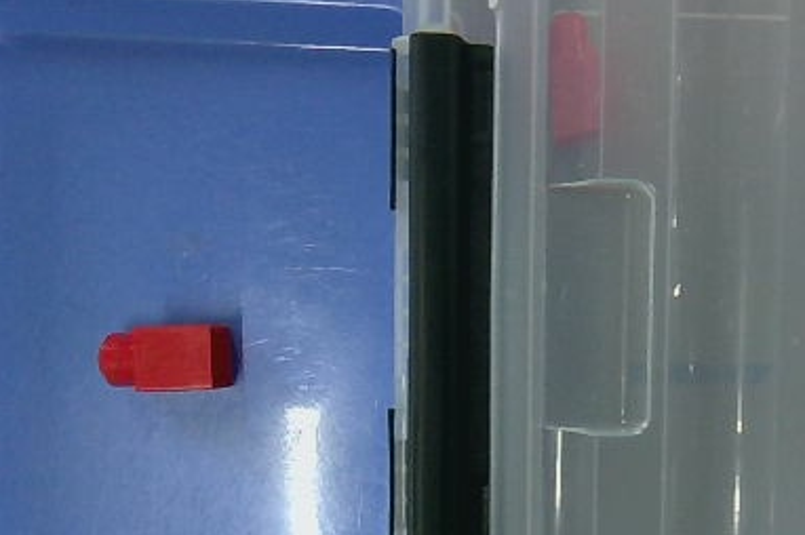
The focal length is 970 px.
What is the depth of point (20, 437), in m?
0.497
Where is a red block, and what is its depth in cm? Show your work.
Location: (154, 359)
Opposite edges: (100, 358), (234, 358)
Span in pixels = 234 - 100 = 134 px
Real span ~ 6.1 cm
Distance = focal length * real span / span in pixels = 970 * 6.1 / 134 = 44.2 cm
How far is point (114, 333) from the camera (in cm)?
46.7
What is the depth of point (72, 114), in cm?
48.7
